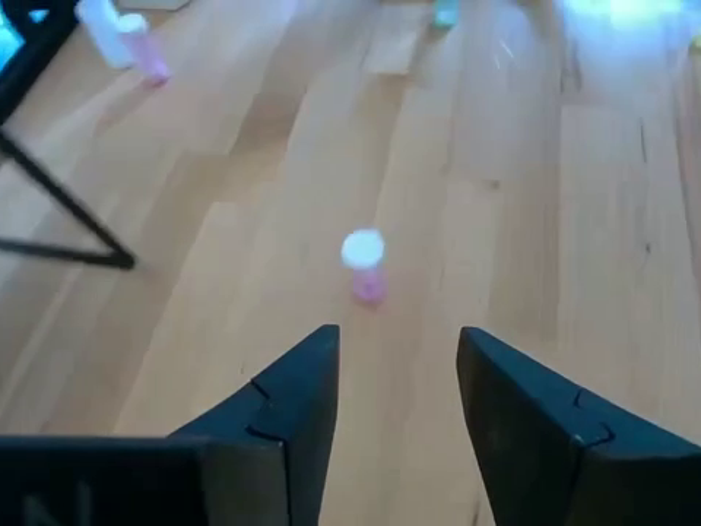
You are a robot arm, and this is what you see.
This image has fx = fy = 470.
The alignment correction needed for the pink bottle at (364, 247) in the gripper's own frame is 0.007 m left and 0.034 m down.
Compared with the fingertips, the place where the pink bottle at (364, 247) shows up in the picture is higher.
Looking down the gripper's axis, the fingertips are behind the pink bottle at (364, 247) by 0.187 m.
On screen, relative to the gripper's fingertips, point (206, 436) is lower.
